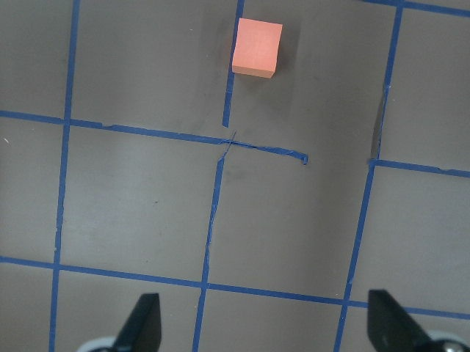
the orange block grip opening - 5.6 centimetres
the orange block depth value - 46.1 centimetres
